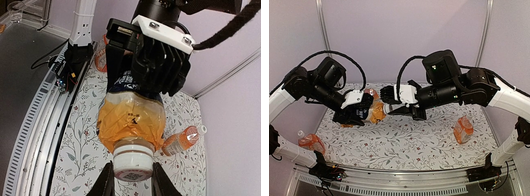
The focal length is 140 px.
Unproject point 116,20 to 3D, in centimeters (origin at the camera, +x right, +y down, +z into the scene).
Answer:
(-1.5, -8.0, 13.0)

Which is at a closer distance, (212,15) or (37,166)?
(37,166)

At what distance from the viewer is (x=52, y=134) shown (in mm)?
367

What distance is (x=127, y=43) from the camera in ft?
0.442

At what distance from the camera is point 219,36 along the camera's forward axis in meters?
0.064

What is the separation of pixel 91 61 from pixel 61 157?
1.325 feet

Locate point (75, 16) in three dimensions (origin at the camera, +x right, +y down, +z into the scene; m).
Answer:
(-0.158, -0.230, 0.329)

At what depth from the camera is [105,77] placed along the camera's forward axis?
57.4cm

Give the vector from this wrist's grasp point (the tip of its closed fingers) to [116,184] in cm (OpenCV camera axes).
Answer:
(-4.9, 23.0, 29.4)

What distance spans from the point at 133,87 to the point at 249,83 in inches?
30.57

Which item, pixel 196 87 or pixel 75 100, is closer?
pixel 75 100

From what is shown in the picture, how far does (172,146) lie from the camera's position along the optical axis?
0.470m

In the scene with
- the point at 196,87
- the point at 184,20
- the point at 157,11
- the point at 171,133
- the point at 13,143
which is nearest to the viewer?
the point at 157,11

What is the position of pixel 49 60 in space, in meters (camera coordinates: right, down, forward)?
(-0.320, -0.144, 0.472)

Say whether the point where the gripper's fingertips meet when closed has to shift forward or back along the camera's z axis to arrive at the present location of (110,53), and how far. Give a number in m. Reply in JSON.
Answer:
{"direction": "forward", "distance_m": 0.047}

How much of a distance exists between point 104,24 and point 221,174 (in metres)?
0.932

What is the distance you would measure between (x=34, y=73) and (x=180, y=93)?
2.467ft

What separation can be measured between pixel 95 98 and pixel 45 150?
0.258 m

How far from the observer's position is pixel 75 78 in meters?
0.446

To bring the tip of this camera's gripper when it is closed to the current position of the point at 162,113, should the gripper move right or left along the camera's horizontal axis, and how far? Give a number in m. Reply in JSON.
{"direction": "right", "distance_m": 0.024}

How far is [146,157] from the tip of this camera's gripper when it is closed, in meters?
0.016

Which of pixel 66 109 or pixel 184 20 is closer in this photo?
pixel 66 109

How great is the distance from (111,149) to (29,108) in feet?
1.313

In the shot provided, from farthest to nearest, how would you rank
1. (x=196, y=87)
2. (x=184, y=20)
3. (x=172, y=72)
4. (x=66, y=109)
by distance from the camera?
(x=196, y=87), (x=184, y=20), (x=66, y=109), (x=172, y=72)

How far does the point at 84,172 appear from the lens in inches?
14.26

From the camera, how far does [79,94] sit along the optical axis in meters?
0.480

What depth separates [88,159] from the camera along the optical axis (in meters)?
0.388
